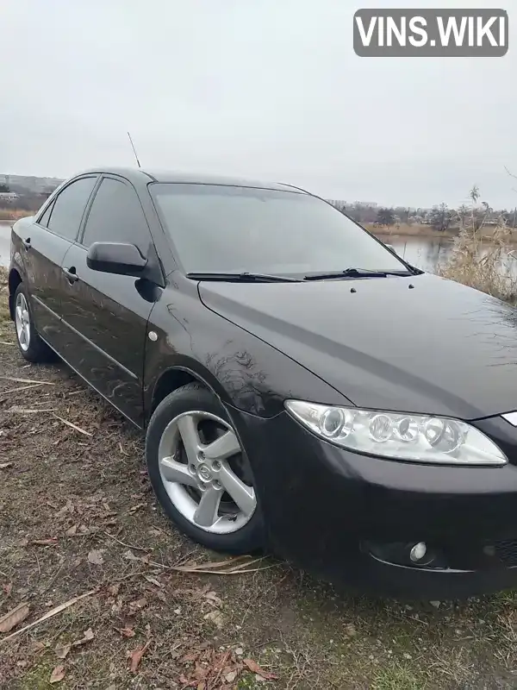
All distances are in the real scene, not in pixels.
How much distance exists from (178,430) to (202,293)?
1.96ft

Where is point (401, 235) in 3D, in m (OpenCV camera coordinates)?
(1.37, -1.05, 5.18)

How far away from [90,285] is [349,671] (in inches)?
90.6

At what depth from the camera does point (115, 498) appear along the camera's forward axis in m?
2.62

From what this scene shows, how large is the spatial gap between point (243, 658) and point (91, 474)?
139cm

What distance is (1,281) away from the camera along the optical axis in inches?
344

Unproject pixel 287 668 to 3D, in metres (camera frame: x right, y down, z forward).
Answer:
(0.09, 1.04, 1.73)

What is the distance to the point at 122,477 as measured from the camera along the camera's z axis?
2.80 meters

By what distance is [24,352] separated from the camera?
177 inches

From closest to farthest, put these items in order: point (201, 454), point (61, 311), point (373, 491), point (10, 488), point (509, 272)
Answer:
point (373, 491) < point (201, 454) < point (10, 488) < point (61, 311) < point (509, 272)

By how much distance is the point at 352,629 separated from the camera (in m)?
1.90

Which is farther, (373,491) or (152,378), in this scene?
(152,378)

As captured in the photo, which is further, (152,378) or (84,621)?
(152,378)

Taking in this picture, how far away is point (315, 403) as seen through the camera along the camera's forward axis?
5.63ft

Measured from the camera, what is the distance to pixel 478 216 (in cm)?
614

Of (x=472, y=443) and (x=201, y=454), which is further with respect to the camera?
(x=201, y=454)

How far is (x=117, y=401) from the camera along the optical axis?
2.92 m

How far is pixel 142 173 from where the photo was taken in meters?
3.15

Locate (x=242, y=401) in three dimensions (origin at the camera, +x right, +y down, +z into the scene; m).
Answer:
(-0.06, 0.20, 1.90)

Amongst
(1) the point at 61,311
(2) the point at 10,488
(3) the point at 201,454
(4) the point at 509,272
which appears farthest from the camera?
(4) the point at 509,272

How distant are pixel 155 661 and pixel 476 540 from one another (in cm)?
108

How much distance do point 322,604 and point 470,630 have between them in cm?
53

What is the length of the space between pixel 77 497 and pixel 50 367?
208 centimetres
